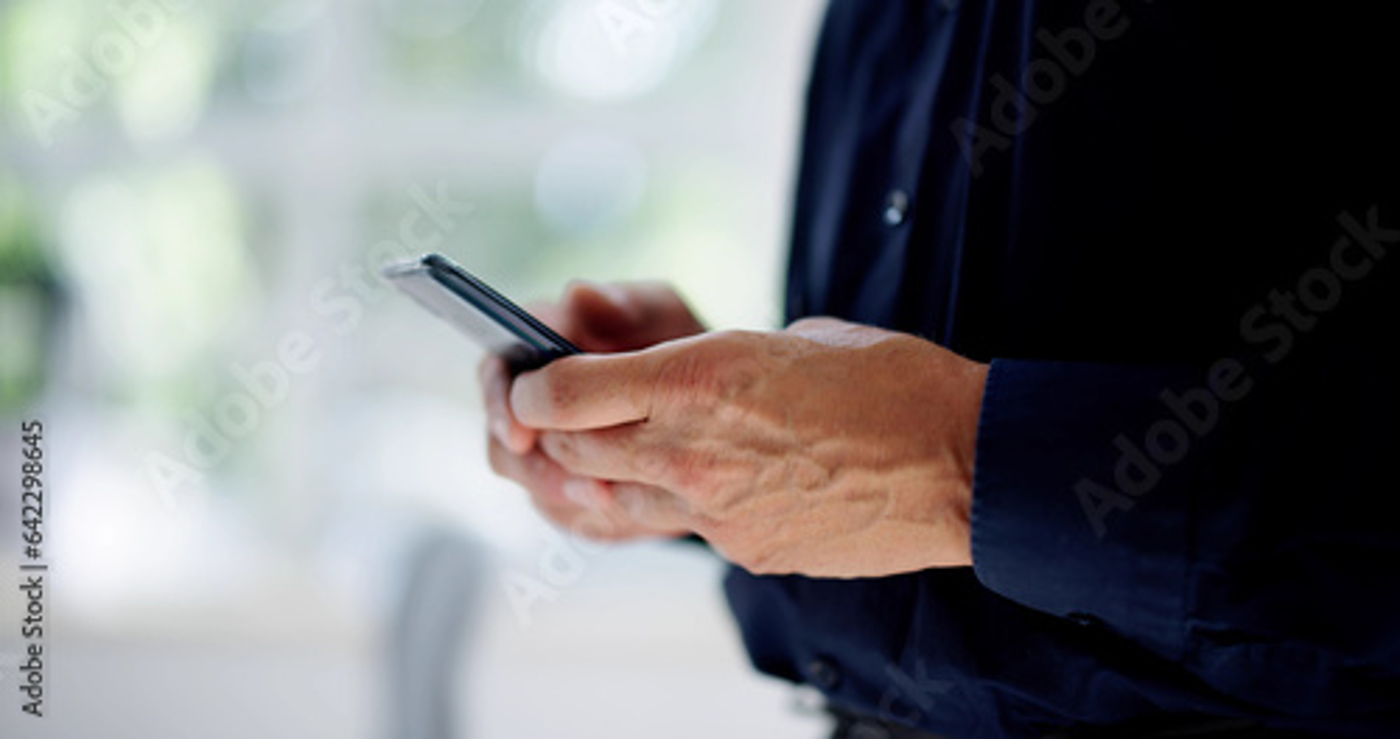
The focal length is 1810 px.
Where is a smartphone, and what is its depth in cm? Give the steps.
Position in the image: (480, 312)
Edge pixels: (390, 264), (575, 354)
Size in the image = sqrt((575 - 390)^2 + (354 - 264)^2) = 206 px
Physical size: about 7.2 cm
Depth = focal length * physical size / size in the image = 1810 * 7.2 / 206 = 63.3 cm
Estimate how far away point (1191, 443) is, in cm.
54.6
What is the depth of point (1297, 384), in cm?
54.3
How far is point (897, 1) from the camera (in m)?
0.74
